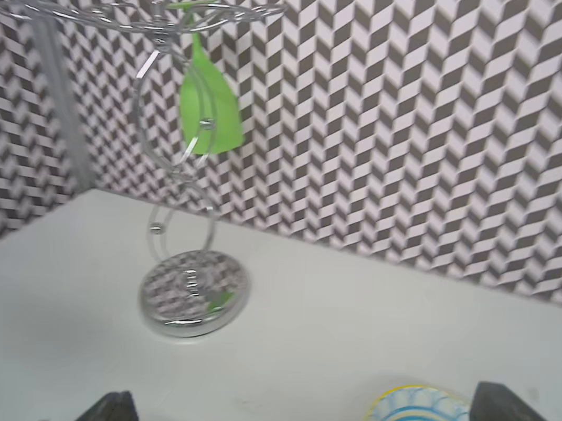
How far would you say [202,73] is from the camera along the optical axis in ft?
1.433

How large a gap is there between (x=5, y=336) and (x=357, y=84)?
21.51 inches

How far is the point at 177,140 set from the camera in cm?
64.9

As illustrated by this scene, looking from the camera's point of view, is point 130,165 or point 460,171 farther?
point 130,165

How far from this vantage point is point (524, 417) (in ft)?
0.251

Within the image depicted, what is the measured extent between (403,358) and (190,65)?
1.373 feet

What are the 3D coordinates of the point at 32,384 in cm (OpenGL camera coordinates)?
(-27.0, -17.6, -38.6)

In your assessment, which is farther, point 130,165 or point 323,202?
point 130,165

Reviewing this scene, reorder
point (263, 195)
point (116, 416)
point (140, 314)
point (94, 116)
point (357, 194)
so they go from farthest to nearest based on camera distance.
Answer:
1. point (94, 116)
2. point (263, 195)
3. point (357, 194)
4. point (140, 314)
5. point (116, 416)

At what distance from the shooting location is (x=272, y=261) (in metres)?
0.566

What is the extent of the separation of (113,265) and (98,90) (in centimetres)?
32.8

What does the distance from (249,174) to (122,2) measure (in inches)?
13.17

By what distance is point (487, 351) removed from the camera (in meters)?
0.437

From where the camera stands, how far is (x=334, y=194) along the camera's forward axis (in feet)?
1.845

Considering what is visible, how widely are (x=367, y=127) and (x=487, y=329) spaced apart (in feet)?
0.979

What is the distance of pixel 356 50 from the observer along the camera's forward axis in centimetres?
46.4

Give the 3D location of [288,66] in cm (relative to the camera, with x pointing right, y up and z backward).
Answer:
(1.3, 19.6, -50.6)

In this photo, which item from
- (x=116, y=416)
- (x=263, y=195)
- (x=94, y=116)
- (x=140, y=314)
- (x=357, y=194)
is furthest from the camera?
(x=94, y=116)

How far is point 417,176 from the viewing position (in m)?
0.503

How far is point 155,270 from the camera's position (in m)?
0.515

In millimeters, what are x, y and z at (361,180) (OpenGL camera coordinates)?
(125, 44, -536)

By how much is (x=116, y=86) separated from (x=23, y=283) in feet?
1.147

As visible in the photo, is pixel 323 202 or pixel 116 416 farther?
pixel 323 202
